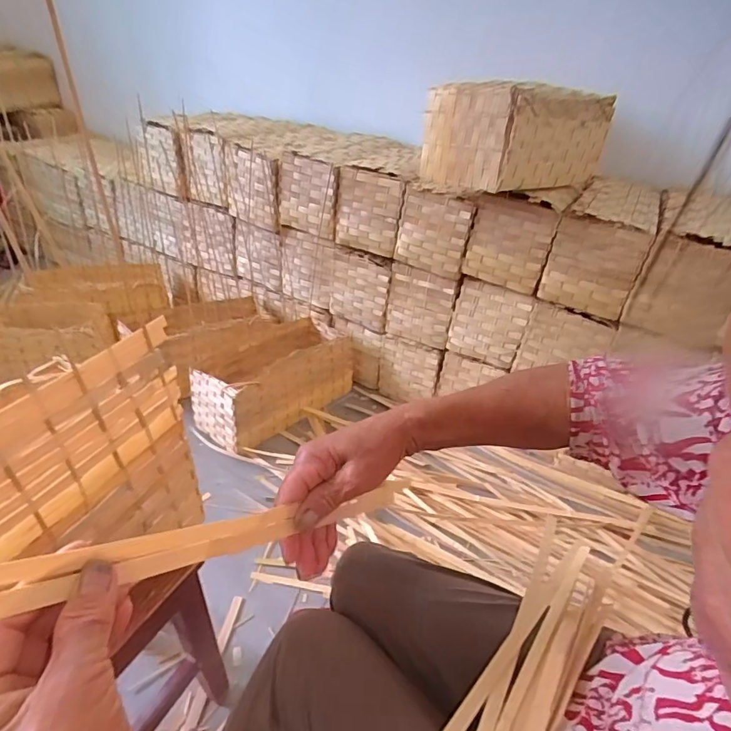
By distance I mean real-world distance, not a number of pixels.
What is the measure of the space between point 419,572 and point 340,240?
988 mm

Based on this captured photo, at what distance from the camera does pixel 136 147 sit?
1492mm

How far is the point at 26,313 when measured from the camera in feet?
4.494

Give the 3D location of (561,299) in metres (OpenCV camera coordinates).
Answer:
(0.443, -0.149, 1.079)

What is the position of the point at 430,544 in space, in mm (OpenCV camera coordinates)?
(142, 393, 1049)

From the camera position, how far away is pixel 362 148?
52.11 inches

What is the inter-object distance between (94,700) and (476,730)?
30.5 centimetres

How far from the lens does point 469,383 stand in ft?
4.311

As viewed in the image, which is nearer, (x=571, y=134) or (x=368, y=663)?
(x=368, y=663)

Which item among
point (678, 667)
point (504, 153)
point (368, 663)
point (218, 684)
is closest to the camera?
point (678, 667)

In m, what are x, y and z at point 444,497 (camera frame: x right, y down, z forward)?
(0.186, 0.311, 1.119)

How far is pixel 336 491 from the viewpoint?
1.262 feet

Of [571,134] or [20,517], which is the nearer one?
[20,517]

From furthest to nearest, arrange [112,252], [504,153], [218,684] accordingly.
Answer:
[112,252] > [504,153] > [218,684]

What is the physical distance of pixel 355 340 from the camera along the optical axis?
4.676 ft

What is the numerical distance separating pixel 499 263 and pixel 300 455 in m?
0.863

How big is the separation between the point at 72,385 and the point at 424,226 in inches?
36.24

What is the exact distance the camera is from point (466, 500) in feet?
3.669

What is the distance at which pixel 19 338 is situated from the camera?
4.017 ft

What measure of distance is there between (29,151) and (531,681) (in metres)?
2.186

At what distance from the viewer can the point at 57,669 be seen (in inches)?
8.26

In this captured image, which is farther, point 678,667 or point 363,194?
point 363,194

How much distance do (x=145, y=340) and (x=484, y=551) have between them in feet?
2.867
